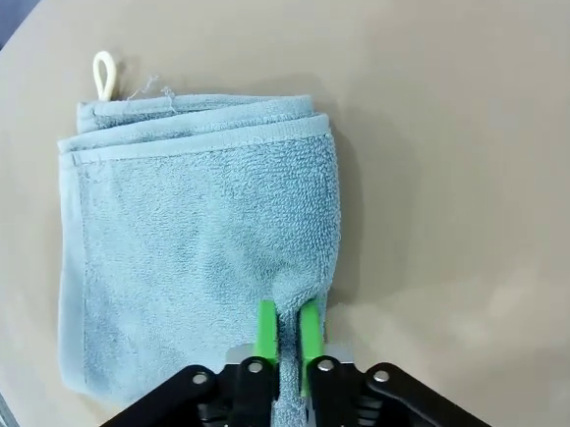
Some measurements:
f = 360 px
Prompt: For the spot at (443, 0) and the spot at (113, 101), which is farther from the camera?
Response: spot at (113, 101)

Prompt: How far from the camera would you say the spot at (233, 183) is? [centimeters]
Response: 14.1

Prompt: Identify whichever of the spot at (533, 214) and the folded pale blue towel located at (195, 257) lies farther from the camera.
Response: folded pale blue towel located at (195, 257)

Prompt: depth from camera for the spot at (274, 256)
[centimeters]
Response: 14.0

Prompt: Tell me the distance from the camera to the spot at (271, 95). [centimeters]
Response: 15.6

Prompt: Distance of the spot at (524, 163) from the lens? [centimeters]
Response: 12.1

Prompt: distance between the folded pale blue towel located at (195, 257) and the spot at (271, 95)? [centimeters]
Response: 8.1

